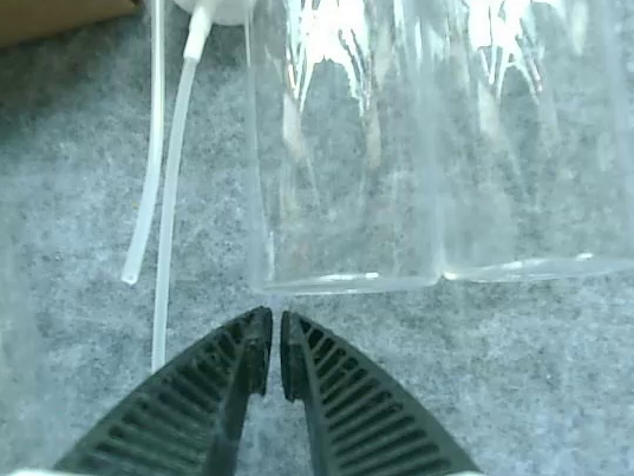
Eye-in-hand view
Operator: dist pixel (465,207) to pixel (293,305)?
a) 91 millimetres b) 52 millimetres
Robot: b
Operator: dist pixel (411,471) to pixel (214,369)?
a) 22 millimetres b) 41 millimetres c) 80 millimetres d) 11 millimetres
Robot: b
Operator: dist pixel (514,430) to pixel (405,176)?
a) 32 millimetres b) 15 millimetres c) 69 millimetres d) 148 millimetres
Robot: c
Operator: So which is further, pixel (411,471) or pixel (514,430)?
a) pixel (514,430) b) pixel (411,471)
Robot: a
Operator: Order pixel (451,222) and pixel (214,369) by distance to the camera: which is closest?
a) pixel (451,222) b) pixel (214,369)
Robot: b
